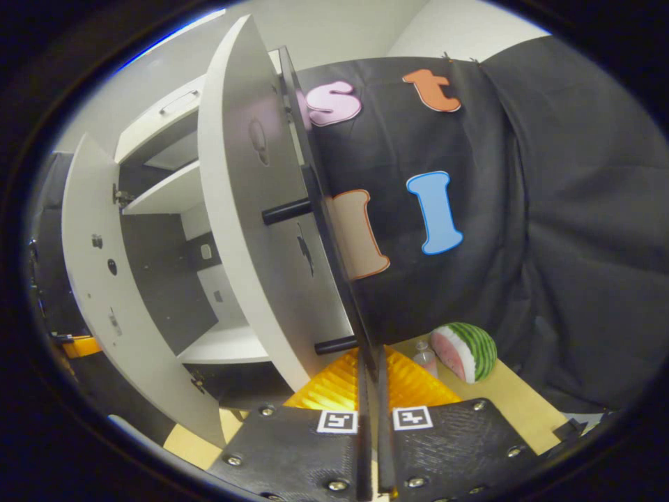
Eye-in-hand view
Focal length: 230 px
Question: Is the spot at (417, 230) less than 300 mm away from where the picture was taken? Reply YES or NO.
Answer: NO.

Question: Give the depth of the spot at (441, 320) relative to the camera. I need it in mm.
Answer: Approximately 633 mm.

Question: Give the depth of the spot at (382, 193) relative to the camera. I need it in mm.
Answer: Approximately 566 mm.

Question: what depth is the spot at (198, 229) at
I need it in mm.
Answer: Approximately 516 mm.

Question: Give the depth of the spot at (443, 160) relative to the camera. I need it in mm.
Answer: Approximately 520 mm.

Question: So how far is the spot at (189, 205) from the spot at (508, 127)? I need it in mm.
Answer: Approximately 903 mm.

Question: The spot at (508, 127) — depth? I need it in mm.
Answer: Approximately 392 mm.

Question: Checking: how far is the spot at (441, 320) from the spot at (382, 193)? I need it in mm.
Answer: Approximately 491 mm.

